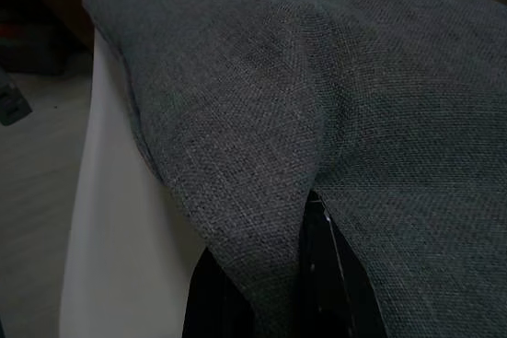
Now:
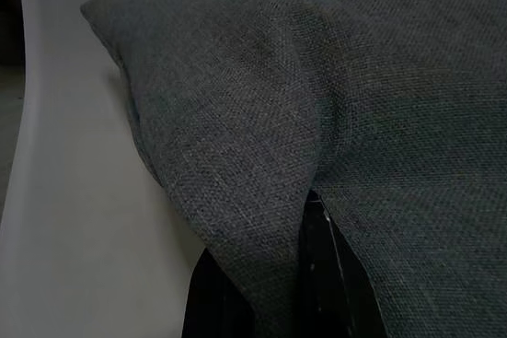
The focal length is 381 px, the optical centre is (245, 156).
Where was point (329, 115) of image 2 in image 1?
moved
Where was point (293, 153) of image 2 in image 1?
moved
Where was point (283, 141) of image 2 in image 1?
moved
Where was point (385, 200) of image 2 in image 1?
moved
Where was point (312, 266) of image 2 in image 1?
on the gripper
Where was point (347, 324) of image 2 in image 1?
on the gripper
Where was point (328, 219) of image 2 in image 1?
on the gripper
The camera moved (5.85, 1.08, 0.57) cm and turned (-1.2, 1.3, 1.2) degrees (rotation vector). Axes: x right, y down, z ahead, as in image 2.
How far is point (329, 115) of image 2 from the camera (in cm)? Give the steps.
Match in image 1: it moved, so can't triangulate
Depth by eye ≈ 10.4 cm
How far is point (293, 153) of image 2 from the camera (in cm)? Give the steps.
Match in image 1: it moved, so can't triangulate
Depth by eye ≈ 8.6 cm
